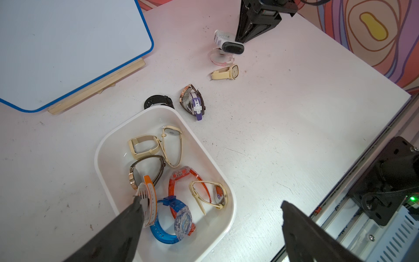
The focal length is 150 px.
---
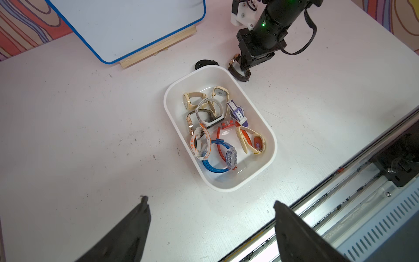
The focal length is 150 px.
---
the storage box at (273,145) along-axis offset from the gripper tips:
183 millimetres.
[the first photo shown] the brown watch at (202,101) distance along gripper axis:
273 millimetres.
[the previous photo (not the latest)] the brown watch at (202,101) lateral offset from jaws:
18 millimetres to the left.
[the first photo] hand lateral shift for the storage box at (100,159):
190 millimetres to the left.
